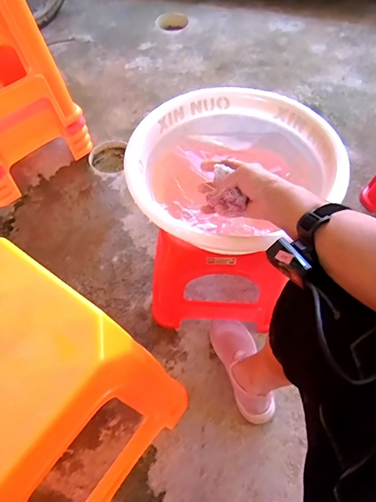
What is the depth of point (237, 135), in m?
0.636
